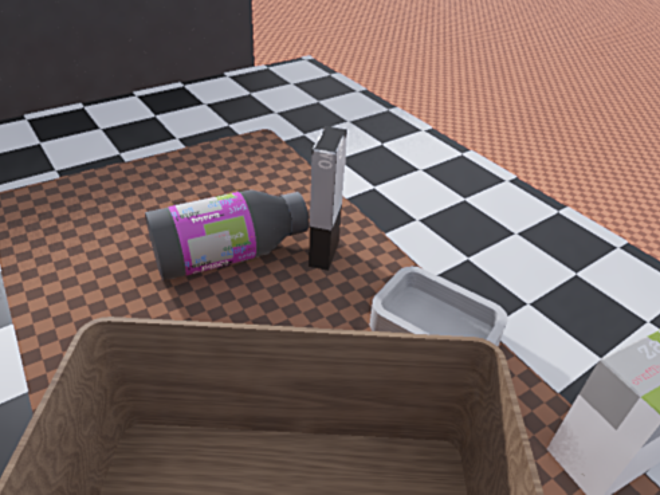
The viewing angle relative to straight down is 50 degrees.
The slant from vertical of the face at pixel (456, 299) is 3 degrees.
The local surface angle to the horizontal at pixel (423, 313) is 0 degrees.
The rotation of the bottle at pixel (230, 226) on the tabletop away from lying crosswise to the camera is 25 degrees.
